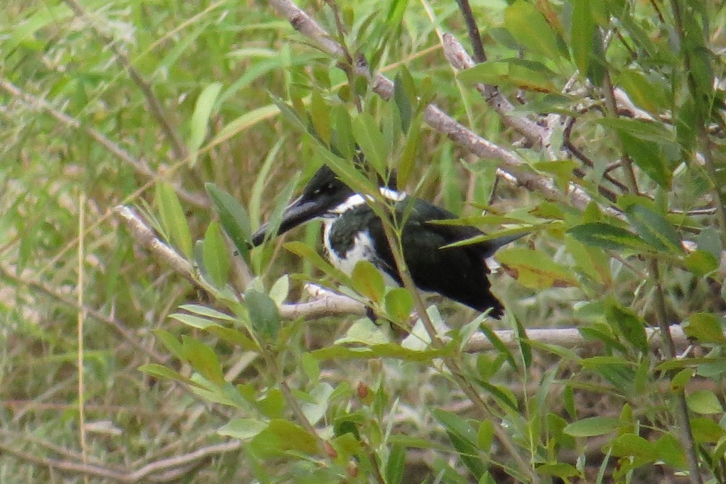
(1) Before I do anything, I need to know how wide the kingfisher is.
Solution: 0.07 m
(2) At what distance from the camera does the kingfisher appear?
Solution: 1.41 m
